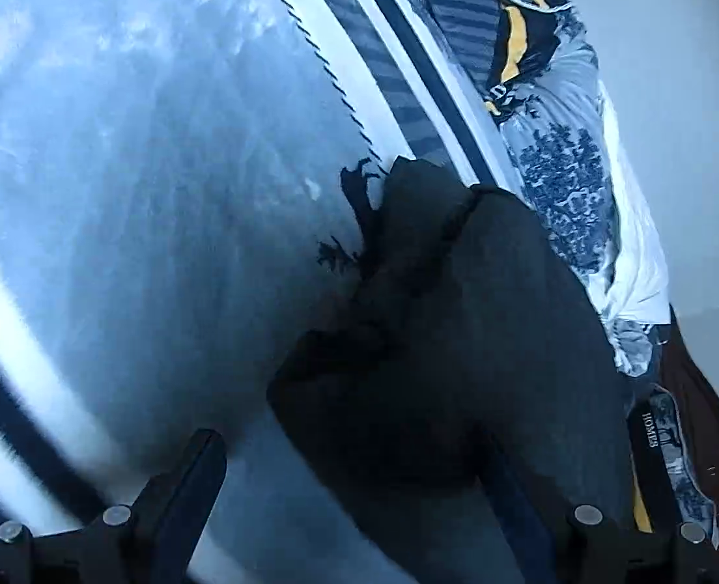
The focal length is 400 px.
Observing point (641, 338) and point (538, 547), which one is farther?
point (641, 338)

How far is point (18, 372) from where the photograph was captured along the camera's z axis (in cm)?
8.4

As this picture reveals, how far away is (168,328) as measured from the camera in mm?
130

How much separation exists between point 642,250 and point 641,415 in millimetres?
706

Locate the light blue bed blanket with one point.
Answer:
(120, 175)

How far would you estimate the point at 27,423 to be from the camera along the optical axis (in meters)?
0.082

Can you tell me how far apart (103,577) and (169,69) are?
18.9 cm

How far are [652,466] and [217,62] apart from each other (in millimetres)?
1542

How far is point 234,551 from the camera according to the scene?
0.125 metres

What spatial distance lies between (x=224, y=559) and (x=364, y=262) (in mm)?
174

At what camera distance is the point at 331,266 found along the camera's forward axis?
21.0cm

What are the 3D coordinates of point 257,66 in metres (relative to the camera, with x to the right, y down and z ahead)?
(-0.057, -0.130, 0.197)

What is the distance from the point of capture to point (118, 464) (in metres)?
0.102

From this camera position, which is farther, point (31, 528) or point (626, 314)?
point (626, 314)

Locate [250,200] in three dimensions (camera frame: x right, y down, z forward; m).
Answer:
(-0.049, -0.042, 0.174)

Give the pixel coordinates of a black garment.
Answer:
(465, 377)

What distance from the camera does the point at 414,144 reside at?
1.141 feet

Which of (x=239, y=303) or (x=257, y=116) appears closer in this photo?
(x=239, y=303)

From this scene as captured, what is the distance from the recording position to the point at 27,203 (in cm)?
9.4
